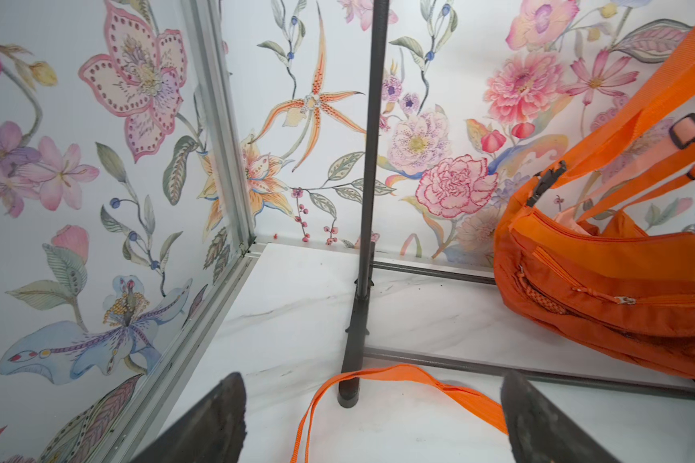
* **forward distance from fingertips along the tool axis to the strap located at (471,398):** 16.8 centimeters
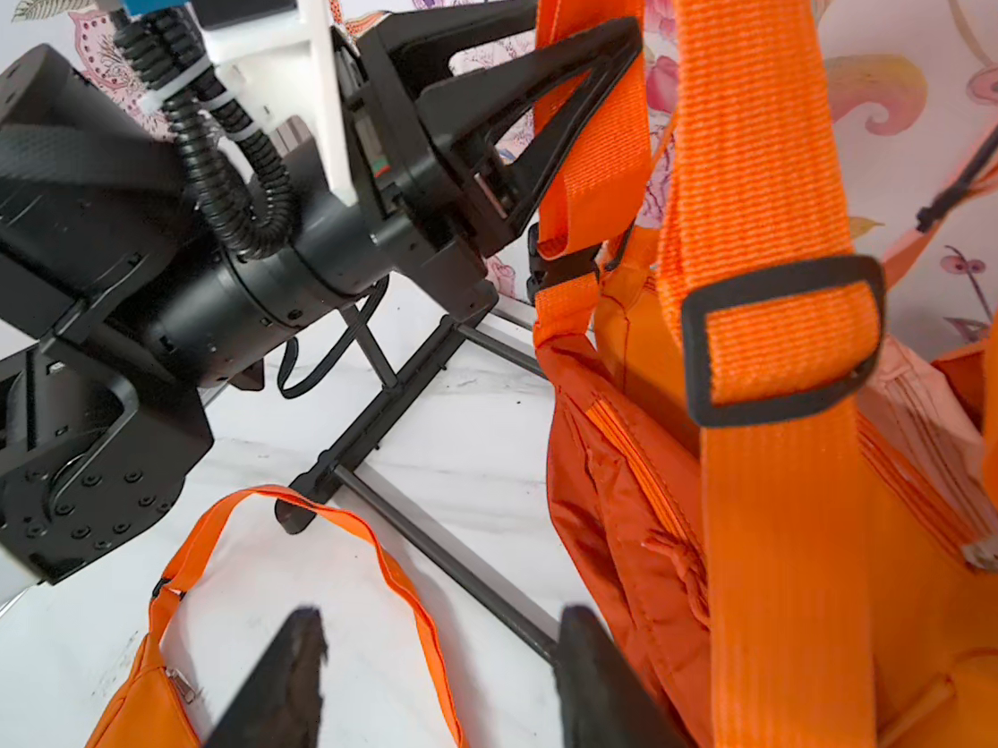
* **forward distance from fingertips along the tool axis to the dark plastic buckle located at (829,273):** 4.7 centimeters
